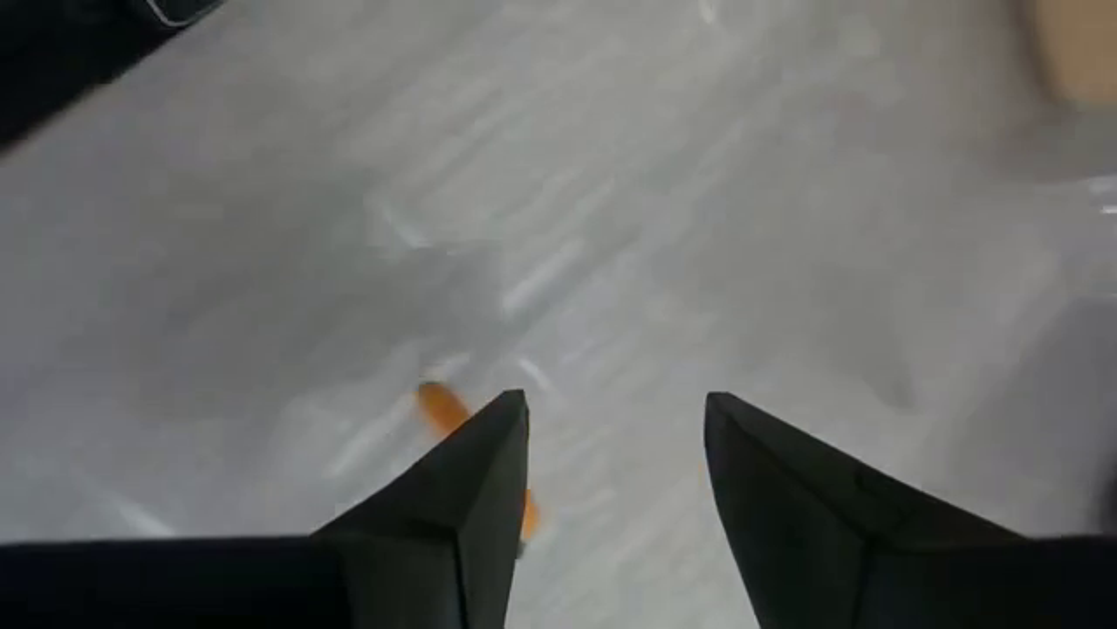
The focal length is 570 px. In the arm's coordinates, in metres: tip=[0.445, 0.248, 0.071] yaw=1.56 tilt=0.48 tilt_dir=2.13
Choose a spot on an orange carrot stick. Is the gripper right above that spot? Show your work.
Orange carrot stick: pixel (447, 411)
Going straight down, the gripper lands at: (510, 358)
Offset right in the image ≈ -0.020 m
Offset up in the image ≈ -0.013 m
Image right, in the arm's axes = (cos(yaw), sin(yaw)) = (cos(1.56), sin(1.56)) = (0.011, 1.000)
Image up, in the arm's axes = (-sin(yaw), cos(yaw)) = (-1.000, 0.011)
Move = offset right × image right + offset up × image up = -0.020 × (0.011, 1.000) + (-0.013) × (-1.000, 0.011) = (0.013, -0.020) m
Goal = tip + move = (0.445, 0.248) + (0.013, -0.020) = (0.458, 0.228) m
Distance to move = √(0.013² + (-0.020)²) = 0.024 m
Lined up (within 0.02 m)? 0.024 ≥ 0.02, so no
